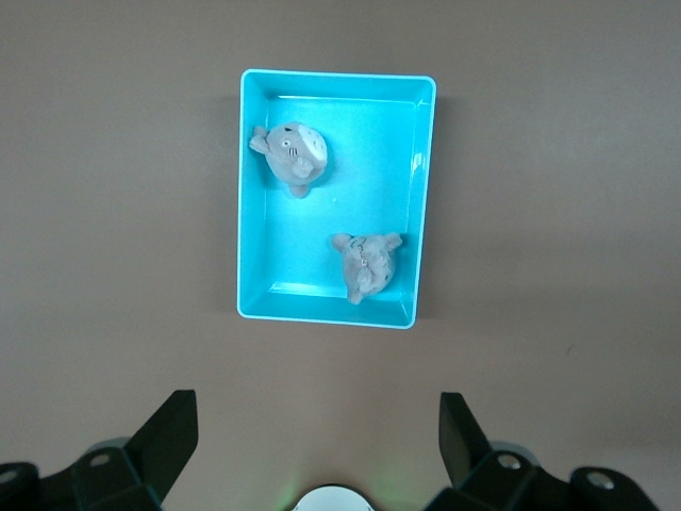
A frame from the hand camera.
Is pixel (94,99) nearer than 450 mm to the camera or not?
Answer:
No
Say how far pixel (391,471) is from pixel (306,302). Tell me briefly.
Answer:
About 339 mm, straight-line.
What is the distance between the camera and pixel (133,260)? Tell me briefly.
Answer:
Pixel (133,260) sits about 662 mm away.
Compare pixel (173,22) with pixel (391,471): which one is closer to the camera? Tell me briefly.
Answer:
It's pixel (173,22).
